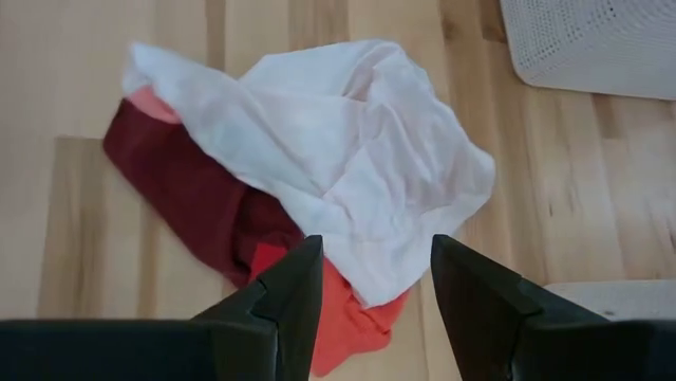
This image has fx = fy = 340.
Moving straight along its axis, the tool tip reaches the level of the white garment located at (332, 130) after 5 inches.
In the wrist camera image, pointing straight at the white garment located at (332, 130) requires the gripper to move up.
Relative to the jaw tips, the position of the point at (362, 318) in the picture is lower.
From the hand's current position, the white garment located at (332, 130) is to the left.
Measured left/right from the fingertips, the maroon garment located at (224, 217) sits 3 inches left.
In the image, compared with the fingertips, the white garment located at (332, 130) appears higher.
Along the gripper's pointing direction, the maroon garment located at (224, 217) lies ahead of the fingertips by 3 inches.
